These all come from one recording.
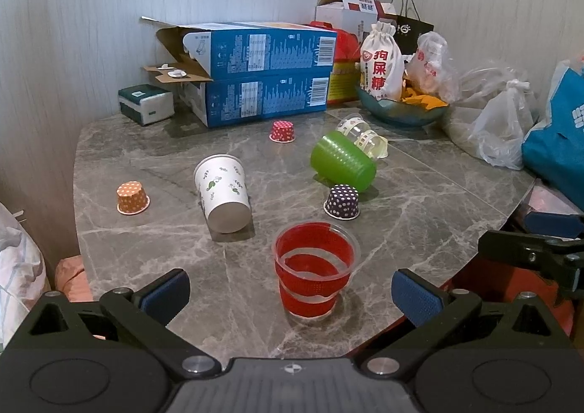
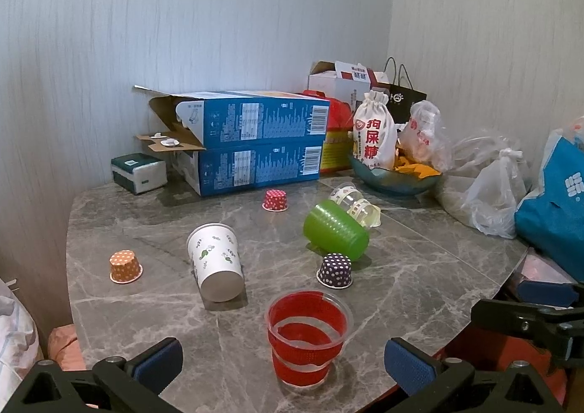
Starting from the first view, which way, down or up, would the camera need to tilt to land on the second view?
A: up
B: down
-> A
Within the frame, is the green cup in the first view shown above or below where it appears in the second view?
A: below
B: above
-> B
